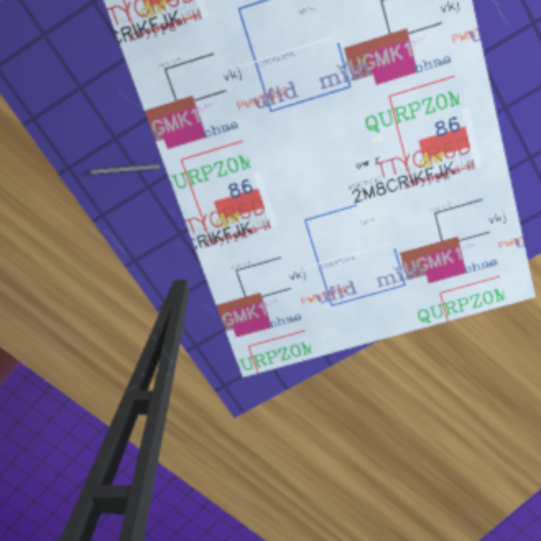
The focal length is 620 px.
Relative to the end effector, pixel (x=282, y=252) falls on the left.
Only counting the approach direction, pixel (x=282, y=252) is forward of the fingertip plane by 20.4 centimetres.
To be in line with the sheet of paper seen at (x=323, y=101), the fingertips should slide 1.7 centimetres to the left.
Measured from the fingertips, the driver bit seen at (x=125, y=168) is 29.9 centimetres away.
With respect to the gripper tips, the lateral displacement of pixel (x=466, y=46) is 6.9 centimetres to the right.
